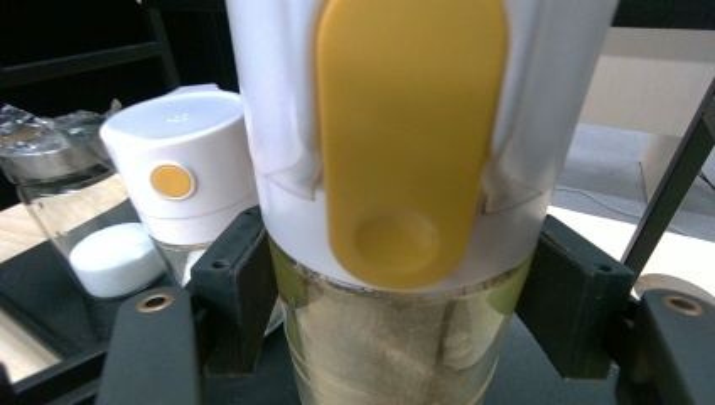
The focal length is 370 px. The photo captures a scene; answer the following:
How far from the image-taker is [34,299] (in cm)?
23.9

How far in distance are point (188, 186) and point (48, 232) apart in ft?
0.443

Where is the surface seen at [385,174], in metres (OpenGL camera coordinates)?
(0.003, 0.003, -0.042)

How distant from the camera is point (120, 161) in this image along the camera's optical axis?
140 mm

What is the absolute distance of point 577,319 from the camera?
0.068 m

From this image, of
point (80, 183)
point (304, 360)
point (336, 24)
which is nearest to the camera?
point (336, 24)

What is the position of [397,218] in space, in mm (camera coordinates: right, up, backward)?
(5, -2, -45)

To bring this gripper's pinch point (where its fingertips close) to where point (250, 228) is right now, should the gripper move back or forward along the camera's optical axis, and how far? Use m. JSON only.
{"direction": "back", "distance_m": 0.033}

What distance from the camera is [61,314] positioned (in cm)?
23.0

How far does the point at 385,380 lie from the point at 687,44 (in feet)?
4.713

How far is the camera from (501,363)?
19.3 cm

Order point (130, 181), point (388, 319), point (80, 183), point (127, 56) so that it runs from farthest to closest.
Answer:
point (127, 56), point (80, 183), point (130, 181), point (388, 319)

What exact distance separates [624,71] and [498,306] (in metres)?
1.431

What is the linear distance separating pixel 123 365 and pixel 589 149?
2255 millimetres

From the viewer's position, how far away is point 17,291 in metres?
0.246

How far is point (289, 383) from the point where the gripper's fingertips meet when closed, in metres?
0.123

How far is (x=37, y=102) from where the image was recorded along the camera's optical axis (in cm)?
44.9

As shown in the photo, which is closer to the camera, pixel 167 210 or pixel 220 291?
pixel 220 291

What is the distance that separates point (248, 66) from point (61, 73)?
312mm

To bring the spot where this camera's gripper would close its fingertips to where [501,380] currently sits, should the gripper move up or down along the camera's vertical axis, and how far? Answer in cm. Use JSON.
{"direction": "down", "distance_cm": 8.4}

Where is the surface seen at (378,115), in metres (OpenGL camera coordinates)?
(0.002, 0.009, -0.038)

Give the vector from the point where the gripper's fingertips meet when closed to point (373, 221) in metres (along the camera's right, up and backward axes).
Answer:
(-0.007, 0.004, 0.067)

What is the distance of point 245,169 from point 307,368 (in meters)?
0.098

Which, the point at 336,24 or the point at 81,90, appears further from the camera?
the point at 81,90

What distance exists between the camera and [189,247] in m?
0.159

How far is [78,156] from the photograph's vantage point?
0.190 meters

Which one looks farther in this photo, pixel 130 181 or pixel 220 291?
pixel 130 181
